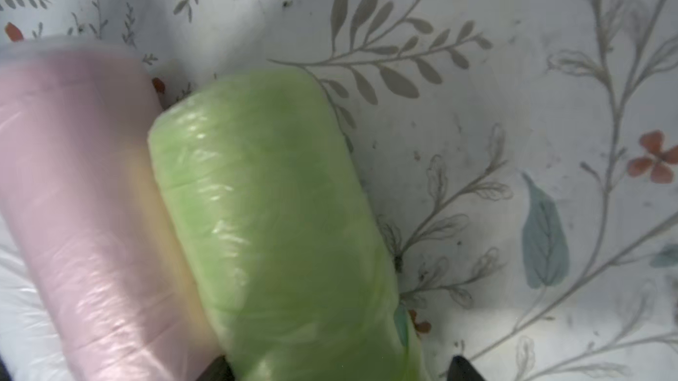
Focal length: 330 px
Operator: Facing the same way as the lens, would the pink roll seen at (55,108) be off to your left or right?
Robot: Left.
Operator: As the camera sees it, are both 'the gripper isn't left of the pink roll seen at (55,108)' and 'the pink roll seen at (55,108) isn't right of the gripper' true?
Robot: Yes.
